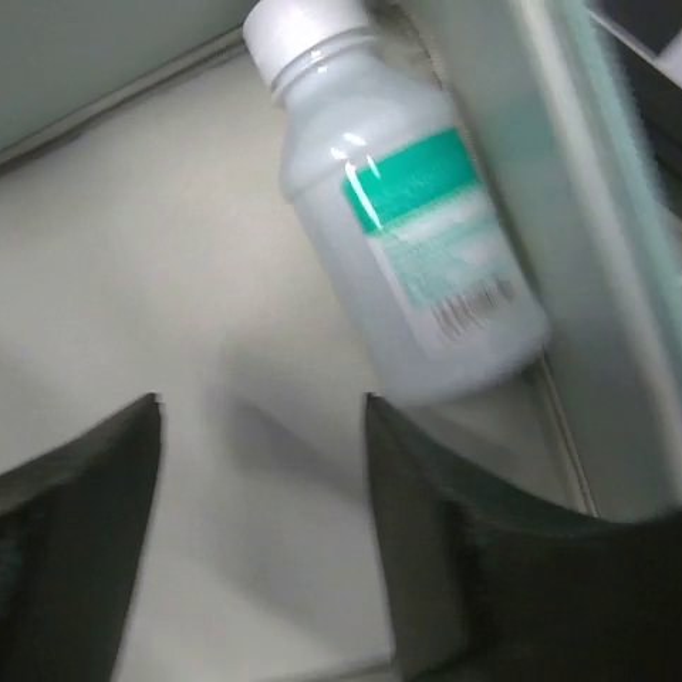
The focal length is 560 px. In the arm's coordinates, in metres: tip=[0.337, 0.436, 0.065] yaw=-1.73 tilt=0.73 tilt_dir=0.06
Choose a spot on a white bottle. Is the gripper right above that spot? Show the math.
White bottle: at (382, 188)
Going straight down, the gripper lands at: (284, 381)
Error right in the image: about 0.031 m
Error up in the image: about 0.055 m
Image right, in the arm's axes = (cos(yaw), sin(yaw)) = (cos(-1.73), sin(-1.73)) = (-0.159, -0.987)
Image up, in the arm's axes = (-sin(yaw), cos(yaw)) = (0.987, -0.159)
Move = error right * image right + error up * image up = 0.031 * (-0.159, -0.987) + 0.055 * (0.987, -0.159) = (0.049, -0.039) m
Goal = tip + move = (0.337, 0.436) + (0.049, -0.039) = (0.386, 0.397) m
Length of the move = sqrt(0.049^2 + (-0.039)^2) = 0.063 m
Lined up (within 0.02 m)? 0.063 >= 0.02, so no
